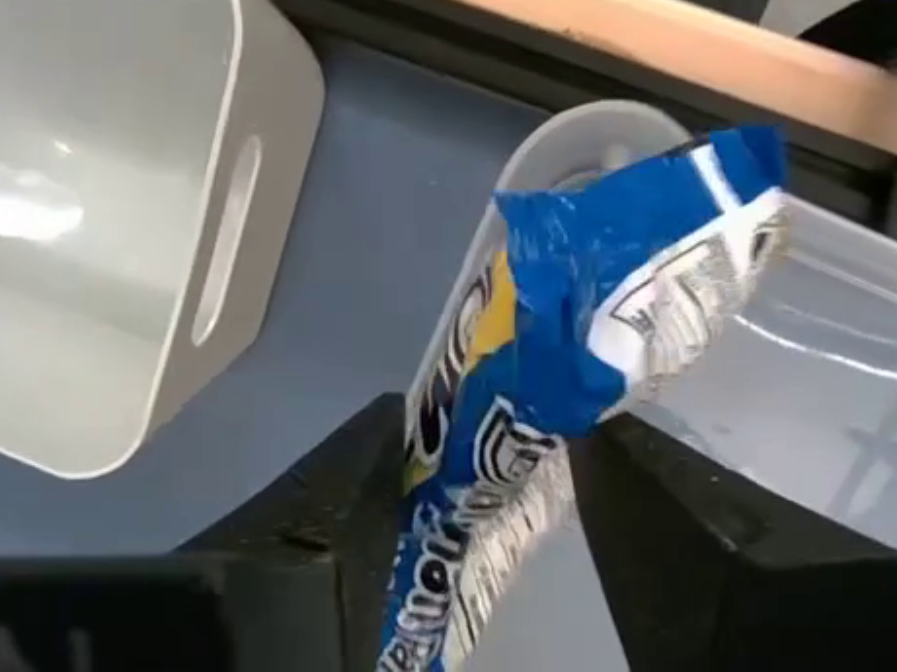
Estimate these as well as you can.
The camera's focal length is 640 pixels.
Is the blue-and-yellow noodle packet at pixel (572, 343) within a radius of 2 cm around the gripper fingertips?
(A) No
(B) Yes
A
